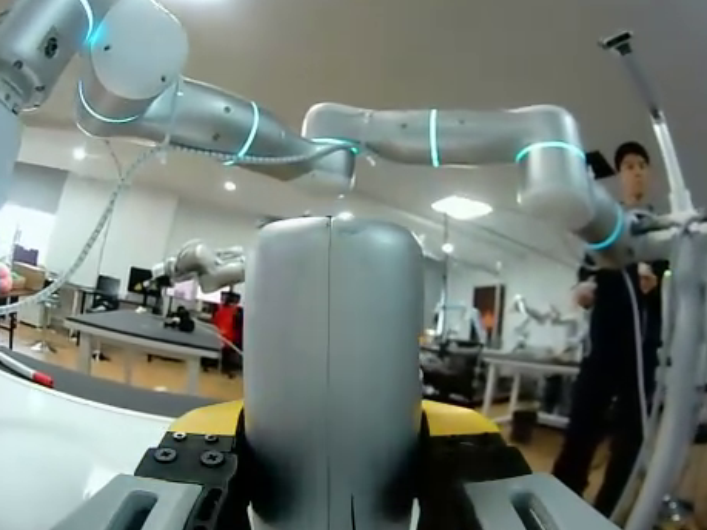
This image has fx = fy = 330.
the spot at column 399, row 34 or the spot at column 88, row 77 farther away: The spot at column 399, row 34
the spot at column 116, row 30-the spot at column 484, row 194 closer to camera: The spot at column 116, row 30
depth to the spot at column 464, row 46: 1.71 m
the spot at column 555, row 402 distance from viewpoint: 2.76 m
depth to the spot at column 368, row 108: 2.53 m
